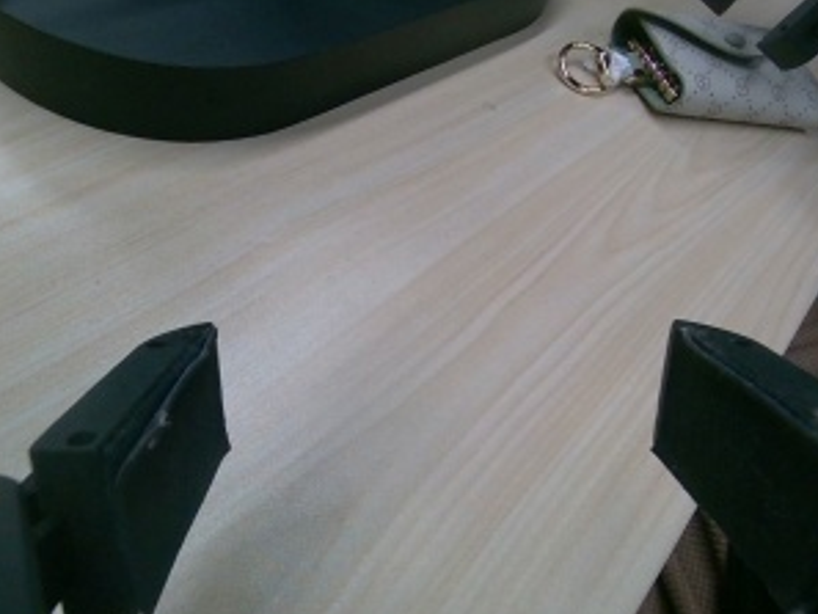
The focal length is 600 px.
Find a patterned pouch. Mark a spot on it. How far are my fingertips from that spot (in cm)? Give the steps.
Where the fingertips would meet: at (437, 353), depth ≈ 11.2 cm
Patterned pouch: at (689, 61), depth ≈ 27.6 cm
Forward = object depth - fingertip depth = 27.6 - 11.2 = 16.4 cm
Right of the fingertips ≈ 13.4 cm
Down from the fingertips ≈ -12.6 cm
Total distance = √(forward² + right² + down²) = √(16.4² + 13.4² + (-12.6)²) = 24.6 cm
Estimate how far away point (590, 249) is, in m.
0.220
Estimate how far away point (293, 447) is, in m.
0.152
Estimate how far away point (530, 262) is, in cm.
20.9
